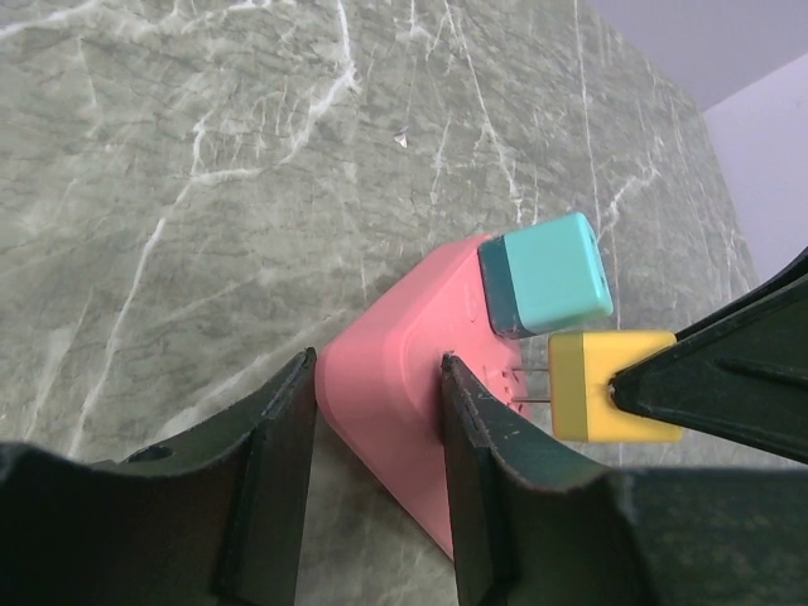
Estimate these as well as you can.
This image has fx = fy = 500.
Counting pixel columns from the left edge, does the teal plug located at (549, 275) come before the middle column?
Answer: No
If a printer prints this photo starting from its top edge, which of the yellow plug located at (594, 385) or the teal plug located at (549, 275) gets printed first?
Answer: The teal plug
